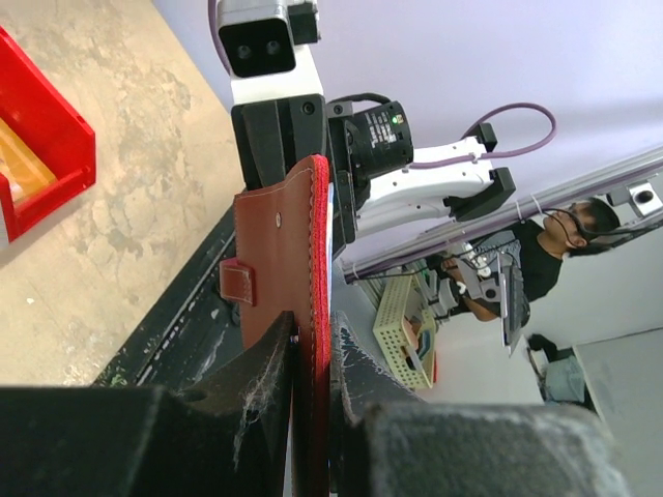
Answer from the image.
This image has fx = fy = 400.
**Does point (459, 234) fall at a range of less than 1000 millimeters from the camera?**
Yes.

**Depth estimate for point (544, 200), please.**
797 millimeters.

**Would you say point (145, 238) is behind point (5, 158), depth-wise, from the camera's view?**
Yes.

**how far away is point (605, 48) from the camera in this shot**
656 millimeters.

**how far away is point (168, 17) from the camera in this shot**
730 millimeters.

**Depth reading at point (547, 192)?**
800 millimeters.

